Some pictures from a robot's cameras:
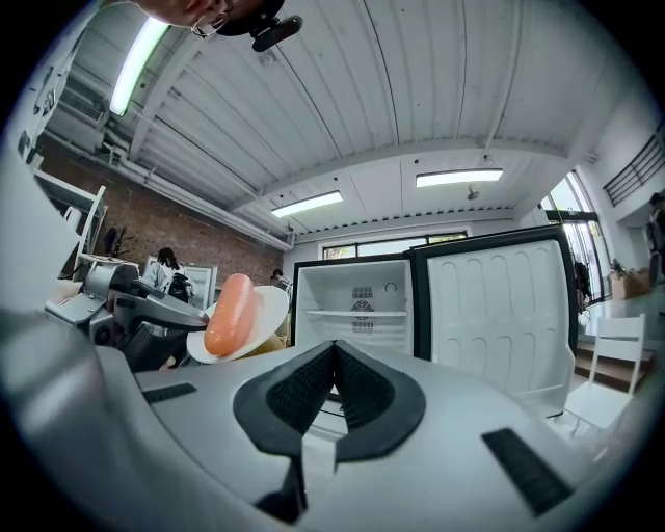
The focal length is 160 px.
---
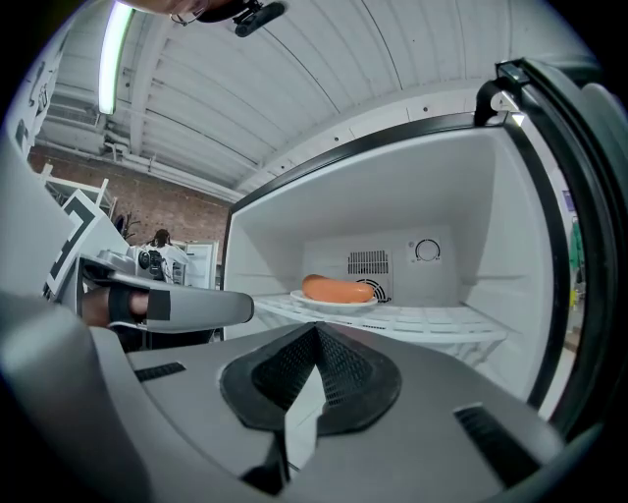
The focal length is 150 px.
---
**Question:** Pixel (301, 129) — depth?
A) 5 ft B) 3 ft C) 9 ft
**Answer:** A)

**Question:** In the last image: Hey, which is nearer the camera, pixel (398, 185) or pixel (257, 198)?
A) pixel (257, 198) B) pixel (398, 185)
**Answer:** B)

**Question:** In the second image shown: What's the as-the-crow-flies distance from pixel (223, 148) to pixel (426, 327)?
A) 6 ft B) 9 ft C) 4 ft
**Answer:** B)

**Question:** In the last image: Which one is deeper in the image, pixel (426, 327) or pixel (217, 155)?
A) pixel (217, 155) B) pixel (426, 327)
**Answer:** A)

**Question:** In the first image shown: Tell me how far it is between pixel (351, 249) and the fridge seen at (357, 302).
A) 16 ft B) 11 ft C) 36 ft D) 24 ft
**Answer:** B)

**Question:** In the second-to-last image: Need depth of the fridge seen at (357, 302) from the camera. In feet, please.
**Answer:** 2 ft

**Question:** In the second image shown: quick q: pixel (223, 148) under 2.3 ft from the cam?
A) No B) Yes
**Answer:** A)

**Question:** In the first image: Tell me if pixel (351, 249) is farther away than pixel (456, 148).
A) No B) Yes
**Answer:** B)

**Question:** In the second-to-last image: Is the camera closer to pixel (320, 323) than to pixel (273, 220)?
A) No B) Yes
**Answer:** B)

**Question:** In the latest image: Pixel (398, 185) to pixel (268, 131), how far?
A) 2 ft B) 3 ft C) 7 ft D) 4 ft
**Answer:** C)

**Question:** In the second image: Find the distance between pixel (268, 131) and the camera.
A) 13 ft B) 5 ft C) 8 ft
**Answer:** B)

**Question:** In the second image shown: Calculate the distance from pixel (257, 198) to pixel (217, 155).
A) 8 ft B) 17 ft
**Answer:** A)

